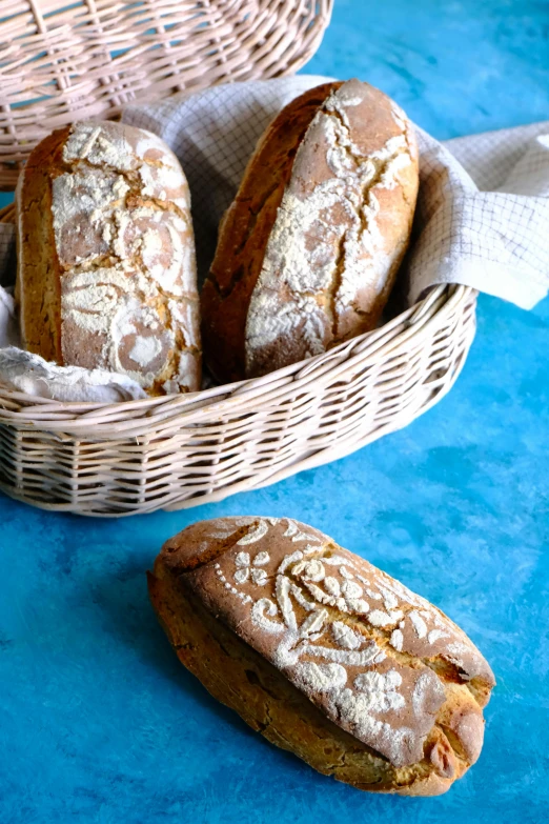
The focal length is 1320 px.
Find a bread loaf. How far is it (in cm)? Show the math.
Position in the image: (325, 652)
Opposite edges: (164, 545), (476, 754)
Apparent size = sqrt((476 - 164)**2 + (754 - 545)**2) = 376 px
True size ~ 23.0 cm
Depth = focal length * true size / apparent size = 1320 * 23.0 / 376 = 80.7 cm
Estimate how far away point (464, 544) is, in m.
0.956
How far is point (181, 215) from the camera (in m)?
0.999
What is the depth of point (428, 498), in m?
0.984
